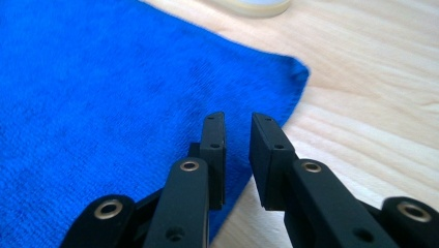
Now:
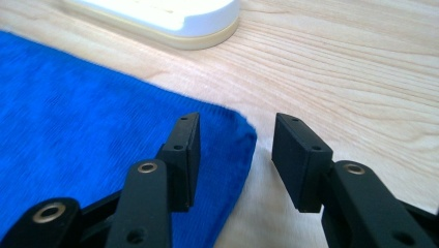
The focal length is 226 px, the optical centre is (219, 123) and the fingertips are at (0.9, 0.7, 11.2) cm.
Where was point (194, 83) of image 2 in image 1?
[252, 41]
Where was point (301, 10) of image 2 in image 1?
[344, 1]
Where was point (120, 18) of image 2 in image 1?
out of view
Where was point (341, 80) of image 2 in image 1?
[371, 57]
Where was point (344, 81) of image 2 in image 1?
[373, 58]
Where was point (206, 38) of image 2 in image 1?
[265, 9]
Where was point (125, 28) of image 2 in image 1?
out of view
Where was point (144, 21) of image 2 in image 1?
out of view
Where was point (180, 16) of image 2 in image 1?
out of view
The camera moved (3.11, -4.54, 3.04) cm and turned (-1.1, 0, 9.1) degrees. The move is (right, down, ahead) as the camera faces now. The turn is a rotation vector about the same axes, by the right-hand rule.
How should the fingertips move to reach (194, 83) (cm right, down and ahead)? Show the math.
Match in image 1: (252, 41)
Lens distortion: small
Corrected for the turn = (252, 41) rotated by (1.1, 0, -9.1) degrees = (238, 32)
Shift in y = 32 - 83 = -51 px
Pixels from centre = 32 - 123 = -91 px
Depth = (focal length * move down - pixels from centre * move ahead) / shift = (226 * (-4.54) - (-91) * 3.04) / (-51) = (-1026.04 - (-276.64)) / (-51) = -749.4 / (-51) = 14.7 cm
Right of the camera = (x - centre x) * depth / focal length = (194 - 219) * 14.7 / 226 = -1.6 cm
Down from the camera = (y - centre y) * depth / focal length = (83 - 123) * 14.7 / 226 = -2.6 cm
Offset = (right, down, depth) - fingertips = (-1.6, -2.6, 14.7) - (0.9, 0.7, 11.2) = (-2.5, -3.3, 3.5) cm
Is that point where the fingertips would close? no
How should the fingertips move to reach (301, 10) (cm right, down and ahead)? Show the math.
Match in image 1: (344, 1)
Lens distortion: small
Corrected for the turn = (344, 1) rotated by (1.1, 0, -9.1) degrees = (324, -23)
Shift in y = -23 - 10 = -33 px
Pixels from centre = -23 - 123 = -146 px
Depth = (focal length * move down - pixels from centre * move ahead) / shift = (226 * (-4.54) - (-146) * 3.04) / (-33) = (-1026.04 - (-443.84)) / (-33) = -582.2 / (-33) = 17.6 cm
Right of the camera ≈ 6.5 cm
Down from the camera ≈ -8.9 cm
Offset = (right, down, depth) - fingertips = (6.5, -8.9, 17.6) - (0.9, 0.7, 11.2) = (5.6, -9.6, 6.4) cm
Is that point where the fingertips would close? no
